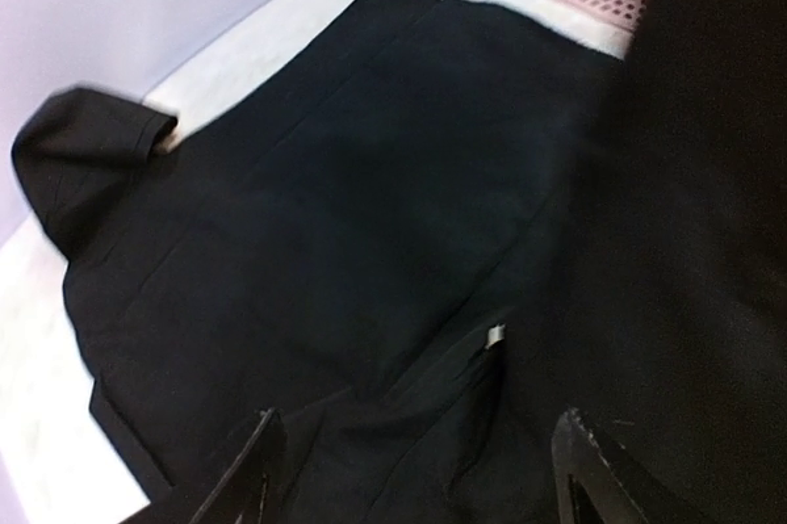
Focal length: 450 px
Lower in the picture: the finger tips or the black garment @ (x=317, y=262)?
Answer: In the picture, the finger tips appear lower than the black garment @ (x=317, y=262).
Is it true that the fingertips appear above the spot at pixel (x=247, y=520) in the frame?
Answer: Yes.
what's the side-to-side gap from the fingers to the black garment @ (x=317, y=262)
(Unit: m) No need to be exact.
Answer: Looks like 0.09 metres to the left.
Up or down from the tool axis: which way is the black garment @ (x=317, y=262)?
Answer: It's down in the gripper's frame.
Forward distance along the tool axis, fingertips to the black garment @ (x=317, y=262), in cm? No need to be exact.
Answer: 27 centimetres ahead.
